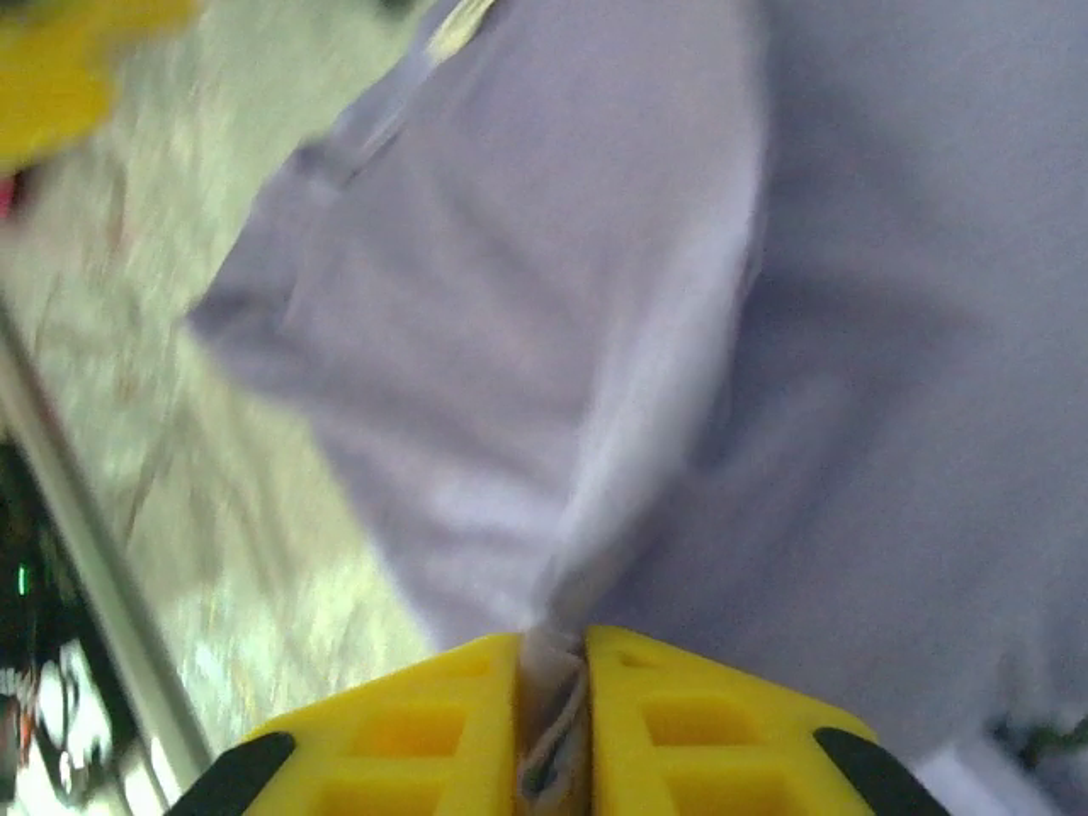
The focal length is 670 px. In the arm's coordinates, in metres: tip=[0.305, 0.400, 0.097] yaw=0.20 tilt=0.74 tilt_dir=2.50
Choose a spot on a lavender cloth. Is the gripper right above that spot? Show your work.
Lavender cloth: pixel (561, 425)
Spot straight below the gripper: (706, 584)
Offset right in the image: about -0.042 m
Offset up in the image: about 0.038 m
Image right, in the arm's axes = (cos(yaw), sin(yaw)) = (cos(0.20), sin(0.20)) = (0.980, 0.199)
Image up, in the arm's axes = (-sin(yaw), cos(yaw)) = (-0.199, 0.980)
Move = offset right * image right + offset up * image up = -0.042 * (0.980, 0.199) + 0.038 * (-0.199, 0.980) = (-0.049, 0.029) m
Target = tip + move = (0.305, 0.400) + (-0.049, 0.029) = (0.256, 0.429) m
Length of the move = sqrt((-0.049)^2 + 0.029^2) = 0.057 m
Lined up (within 0.02 m)? 0.057 >= 0.02, so no
